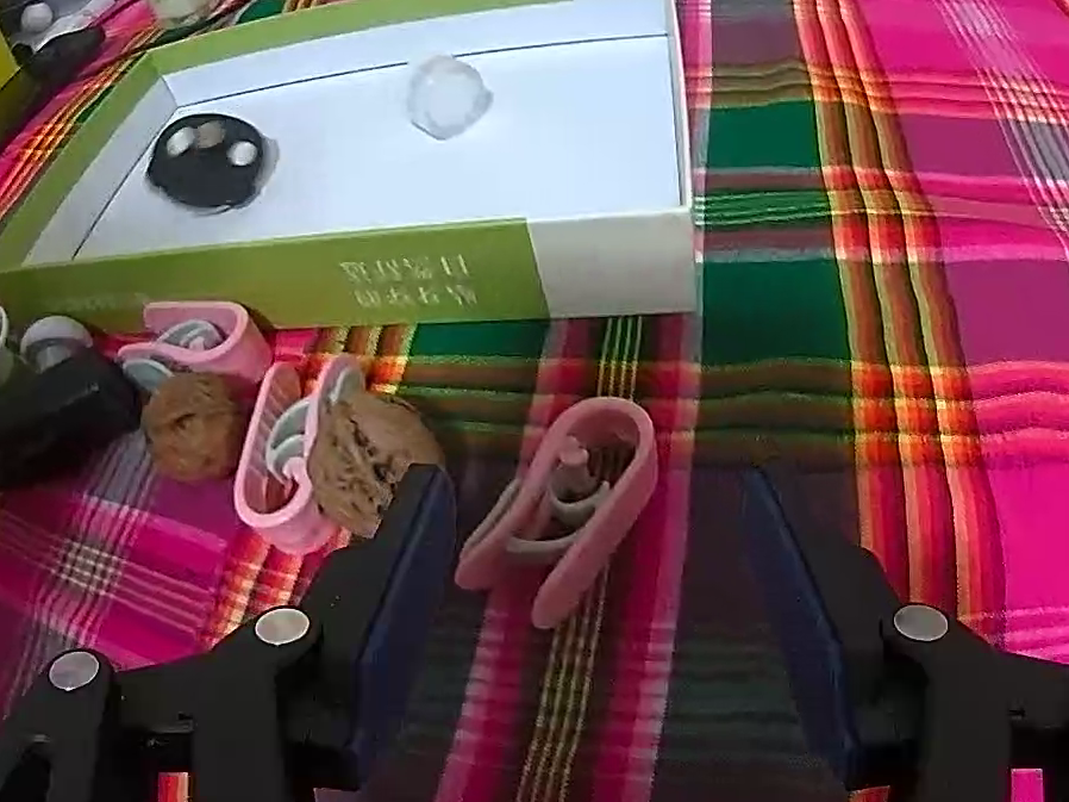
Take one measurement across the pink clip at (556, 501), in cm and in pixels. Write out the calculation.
Real size ≈ 2.4 cm
Edge pixels: (519, 474), (616, 545)
Size in pixels = √((616 - 519)² + (545 - 474)²) = 120 px
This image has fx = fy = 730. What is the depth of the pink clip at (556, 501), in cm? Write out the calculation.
Distance = focal length · real size / size in pixels = 730 · 2.4 / 120 = 14.6 cm
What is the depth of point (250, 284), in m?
0.185
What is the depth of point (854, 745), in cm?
6.0
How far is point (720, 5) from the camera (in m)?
0.299
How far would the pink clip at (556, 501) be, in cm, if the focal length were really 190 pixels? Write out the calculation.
Distance = focal length · real size / size in pixels = 190 · 2.4 / 120 = 3.8 cm
